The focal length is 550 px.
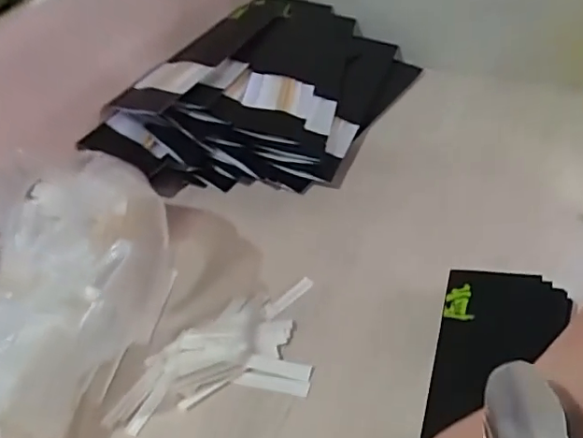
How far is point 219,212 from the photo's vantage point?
613 mm

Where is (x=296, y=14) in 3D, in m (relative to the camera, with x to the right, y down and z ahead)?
(0.009, -0.262, 0.750)

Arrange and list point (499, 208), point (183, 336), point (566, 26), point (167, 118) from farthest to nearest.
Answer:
1. point (566, 26)
2. point (167, 118)
3. point (499, 208)
4. point (183, 336)

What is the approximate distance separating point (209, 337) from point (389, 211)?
229 millimetres

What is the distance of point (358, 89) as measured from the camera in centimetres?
79.2

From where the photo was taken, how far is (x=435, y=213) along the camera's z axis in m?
0.57

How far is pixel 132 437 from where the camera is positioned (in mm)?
435

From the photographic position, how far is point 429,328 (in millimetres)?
446

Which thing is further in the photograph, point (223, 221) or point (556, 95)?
point (556, 95)

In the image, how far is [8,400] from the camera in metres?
0.38

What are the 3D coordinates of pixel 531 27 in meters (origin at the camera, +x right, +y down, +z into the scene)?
(0.297, -0.234, 0.693)

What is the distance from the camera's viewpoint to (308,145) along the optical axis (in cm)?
62.5

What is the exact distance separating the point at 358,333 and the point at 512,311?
0.435 feet

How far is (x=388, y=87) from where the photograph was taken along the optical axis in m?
0.78

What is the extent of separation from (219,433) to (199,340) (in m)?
0.08

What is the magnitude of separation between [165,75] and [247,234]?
0.24 metres

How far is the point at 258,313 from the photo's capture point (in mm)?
492

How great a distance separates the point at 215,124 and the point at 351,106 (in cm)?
26.0

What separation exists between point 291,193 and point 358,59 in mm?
268

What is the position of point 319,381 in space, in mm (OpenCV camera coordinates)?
(24, 133, 441)

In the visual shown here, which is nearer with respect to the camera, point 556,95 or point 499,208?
point 499,208

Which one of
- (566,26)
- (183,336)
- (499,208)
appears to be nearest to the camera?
(183,336)

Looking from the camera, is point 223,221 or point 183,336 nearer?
point 183,336
